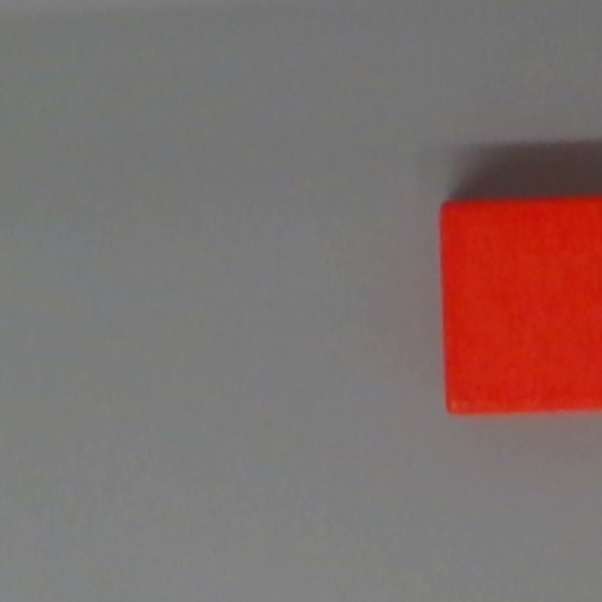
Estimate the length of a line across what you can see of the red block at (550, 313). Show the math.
Actual span ≈ 4.4 cm
Edge pixels: (546, 198), (554, 409)
Span in pixels = √((554 − 546)² + (409 − 198)²) = 211 px
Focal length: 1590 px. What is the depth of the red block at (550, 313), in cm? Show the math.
Distance from the camera = focal length × actual span / span in pixels = 1590 × 4.4 / 211 = 33.2 cm
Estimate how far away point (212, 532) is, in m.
0.35
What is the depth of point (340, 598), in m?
0.35
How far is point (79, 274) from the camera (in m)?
0.34
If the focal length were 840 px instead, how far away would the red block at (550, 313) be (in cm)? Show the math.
Distance from the camera = focal length × actual span / span in pixels = 840 × 4.4 / 211 = 17.5 cm
